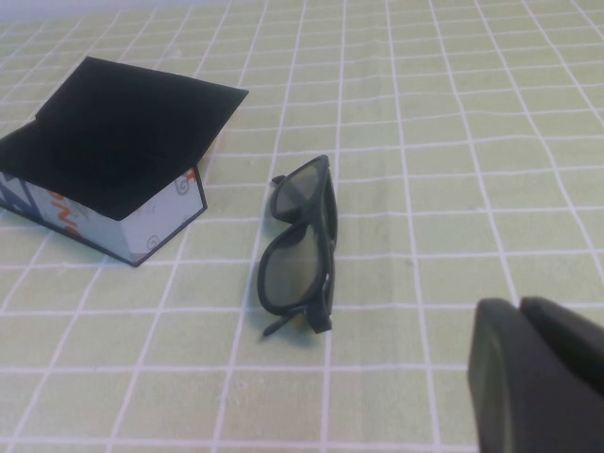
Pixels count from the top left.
Operator: Going by depth from the camera, is pixel 342,324 the nearer one relative to pixel 217,249? Write 1 for yes and 0 for no.
Robot: 1
Operator: Straight-line distance, pixel 383,337 to pixel 342,324? Report lengths in millimetres.
Robot: Approximately 25 mm
Operator: Any idea how far pixel 217,249 is from pixel 131,298? Report lengths in millimetres.
Robot: Approximately 60 mm
Operator: How far is it from pixel 392,130 over to pixel 211,19? Report lengths in millimetres.
Robot: Approximately 336 mm
Operator: how far away is pixel 211,19 from the camera in this shot
Report lengths in millimetres.
Robot: Approximately 672 mm
Operator: Depth of pixel 392,130 from the viewer? Report lengths in millimetres.
Robot: Approximately 442 mm
Operator: From this vantage point, how far off is pixel 131,298? Report lengths in millimetres.
Robot: Approximately 337 mm
